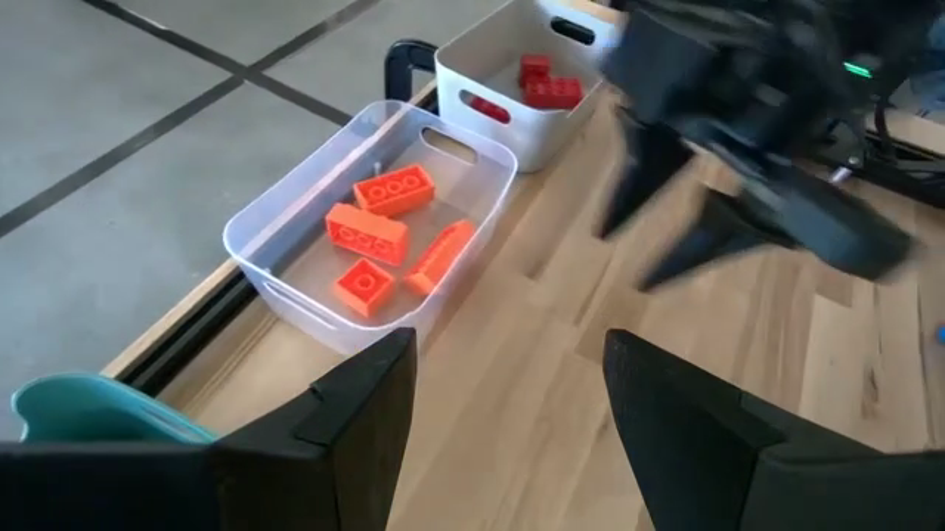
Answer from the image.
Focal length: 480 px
[request] Which side of the orange block at (365,233) is its far side from the gripper, left or right, as the camera sees it?
[reply] left
[request] Suppose the orange block at (365,233) stays put and the gripper edges right from the camera's view. Does the gap between them shrink?
[reply] no
